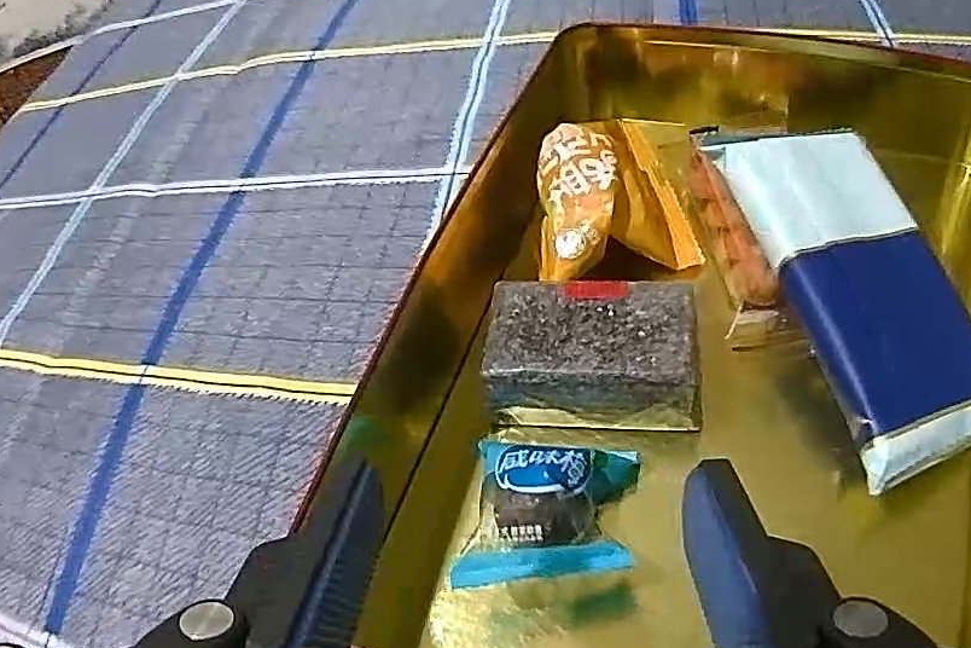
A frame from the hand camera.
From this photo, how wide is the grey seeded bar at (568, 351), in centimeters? 4.0 cm
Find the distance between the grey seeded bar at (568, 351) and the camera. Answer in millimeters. 200 mm
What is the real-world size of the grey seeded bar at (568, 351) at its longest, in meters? 0.058 m
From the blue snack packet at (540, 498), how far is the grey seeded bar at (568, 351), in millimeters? 43 mm
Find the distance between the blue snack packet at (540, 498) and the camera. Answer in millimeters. 174 mm
